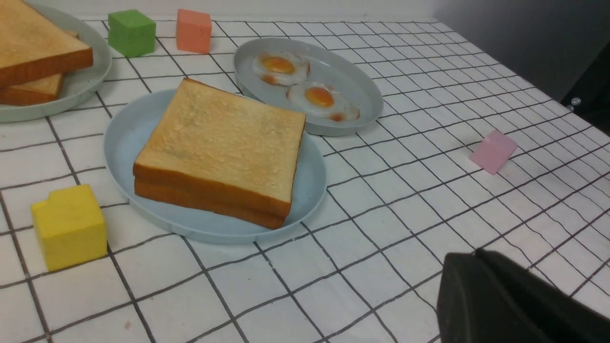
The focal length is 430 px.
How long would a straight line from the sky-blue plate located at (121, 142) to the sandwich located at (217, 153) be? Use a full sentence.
distance from the sky-blue plate to the sandwich is roughly 9.0 centimeters
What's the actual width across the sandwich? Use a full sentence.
A gripper closing on the sandwich needs an opening of about 12.0 centimeters.
